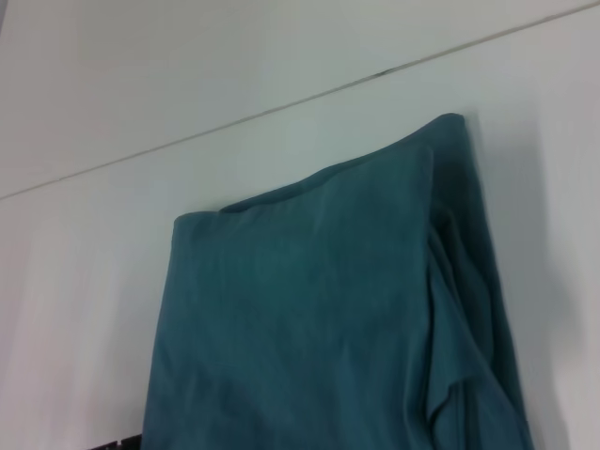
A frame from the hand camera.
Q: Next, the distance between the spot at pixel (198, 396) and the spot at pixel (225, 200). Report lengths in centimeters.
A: 16.1 centimetres
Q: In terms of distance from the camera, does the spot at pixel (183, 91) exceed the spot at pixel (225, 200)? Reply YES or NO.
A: YES
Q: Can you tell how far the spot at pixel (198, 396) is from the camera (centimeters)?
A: 43.6 centimetres
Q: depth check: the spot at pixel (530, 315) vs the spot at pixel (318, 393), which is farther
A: the spot at pixel (318, 393)
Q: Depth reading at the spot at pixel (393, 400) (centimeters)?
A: 32.3 centimetres
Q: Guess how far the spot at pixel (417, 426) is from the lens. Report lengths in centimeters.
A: 30.6 centimetres
